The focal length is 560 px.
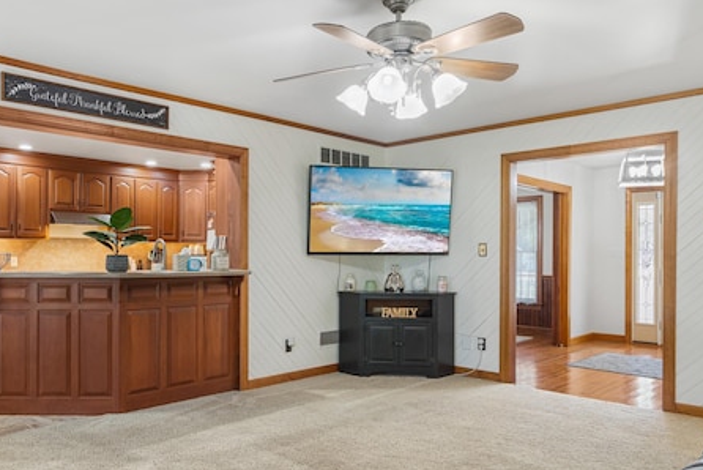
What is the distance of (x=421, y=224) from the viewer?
6026 millimetres

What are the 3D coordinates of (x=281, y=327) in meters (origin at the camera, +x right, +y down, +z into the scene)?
(-0.70, 0.92, 5.49)

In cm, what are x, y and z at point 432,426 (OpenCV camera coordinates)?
(58, 138, 405)

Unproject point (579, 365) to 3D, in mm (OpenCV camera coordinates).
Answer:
(2611, 1518, 6742)

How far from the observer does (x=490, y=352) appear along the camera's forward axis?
584 centimetres

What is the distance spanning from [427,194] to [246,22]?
10.4ft

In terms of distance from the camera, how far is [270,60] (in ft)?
13.0

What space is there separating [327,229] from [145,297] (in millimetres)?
2067

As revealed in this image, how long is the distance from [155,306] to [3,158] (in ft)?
12.4

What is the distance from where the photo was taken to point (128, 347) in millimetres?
4188

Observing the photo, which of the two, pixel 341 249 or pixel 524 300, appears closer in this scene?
pixel 341 249

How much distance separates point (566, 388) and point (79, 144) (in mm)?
5910

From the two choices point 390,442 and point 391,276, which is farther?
point 391,276

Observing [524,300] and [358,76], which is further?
[524,300]

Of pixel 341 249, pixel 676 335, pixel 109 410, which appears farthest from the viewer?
pixel 341 249

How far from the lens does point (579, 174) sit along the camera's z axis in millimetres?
8631

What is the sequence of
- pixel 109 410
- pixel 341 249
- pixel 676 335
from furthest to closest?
pixel 341 249
pixel 676 335
pixel 109 410

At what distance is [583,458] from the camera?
352 centimetres

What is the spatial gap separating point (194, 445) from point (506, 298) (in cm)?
351

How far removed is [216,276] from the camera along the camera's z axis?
4847 millimetres

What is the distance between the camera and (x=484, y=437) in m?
3.84

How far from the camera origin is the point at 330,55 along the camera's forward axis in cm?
388

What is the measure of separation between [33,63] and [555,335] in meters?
7.30
